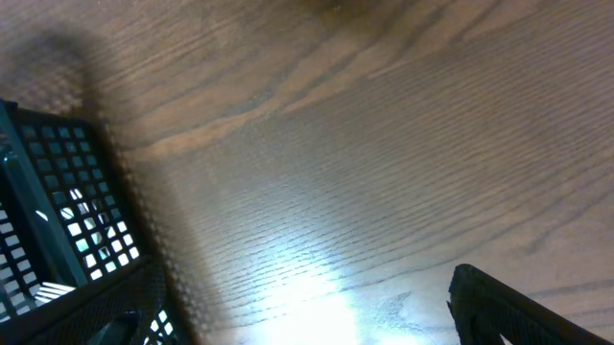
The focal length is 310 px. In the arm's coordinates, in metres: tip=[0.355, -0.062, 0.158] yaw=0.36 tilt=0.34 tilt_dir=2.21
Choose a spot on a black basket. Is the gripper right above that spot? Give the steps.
Black basket: at (73, 241)
Spot straight below the gripper: (324, 191)
Gap right in the picture: about -0.165 m
Gap up in the picture: about -0.023 m
Picture right, in the arm's axes = (cos(yaw), sin(yaw)) = (cos(0.36), sin(0.36)) = (0.936, 0.352)
Picture up, in the arm's axes = (-sin(yaw), cos(yaw)) = (-0.352, 0.936)
Move = gap right * picture right + gap up * picture up = -0.165 * (0.936, 0.352) + (-0.023) * (-0.352, 0.936) = (-0.146, -0.080) m
Target = tip + move = (0.355, -0.062) + (-0.146, -0.080) = (0.209, -0.142) m
Length of the move = sqrt((-0.146)^2 + (-0.080)^2) = 0.166 m
Lined up (within 0.02 m)? 0.166 >= 0.02, so no
